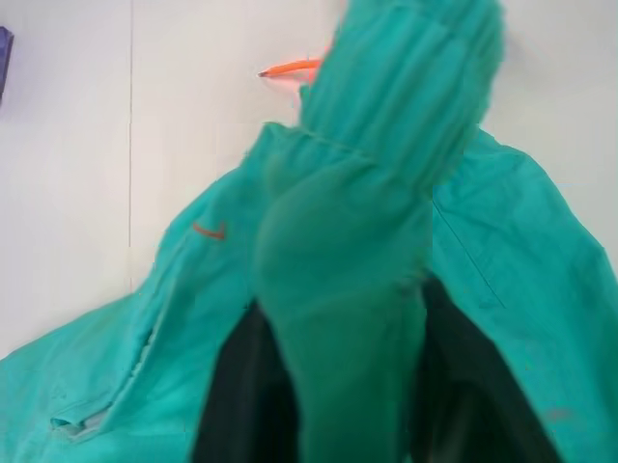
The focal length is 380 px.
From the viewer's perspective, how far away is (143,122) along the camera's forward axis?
306 mm

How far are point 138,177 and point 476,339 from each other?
28.1 cm

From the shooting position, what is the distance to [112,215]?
28.6 centimetres

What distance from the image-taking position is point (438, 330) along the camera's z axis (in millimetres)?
64

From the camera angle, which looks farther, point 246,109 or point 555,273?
point 246,109

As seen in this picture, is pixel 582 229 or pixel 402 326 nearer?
pixel 402 326

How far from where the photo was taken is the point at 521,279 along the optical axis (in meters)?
0.143

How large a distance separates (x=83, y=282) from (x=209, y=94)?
0.550 ft

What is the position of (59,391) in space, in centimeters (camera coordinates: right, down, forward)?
(-13.4, 8.5, 20.2)

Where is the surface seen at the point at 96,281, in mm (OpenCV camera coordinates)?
(-152, 35, 272)

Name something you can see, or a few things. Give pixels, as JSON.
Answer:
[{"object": "fabric", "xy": [348, 260]}]

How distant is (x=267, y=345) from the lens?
0.064 m

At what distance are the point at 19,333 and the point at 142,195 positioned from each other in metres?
0.139

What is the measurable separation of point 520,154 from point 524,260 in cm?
4.1

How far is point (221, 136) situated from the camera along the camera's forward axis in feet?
0.894

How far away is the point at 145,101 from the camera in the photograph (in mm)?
314

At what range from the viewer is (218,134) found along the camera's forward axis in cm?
27.4

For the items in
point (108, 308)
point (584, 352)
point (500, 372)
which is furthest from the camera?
point (108, 308)
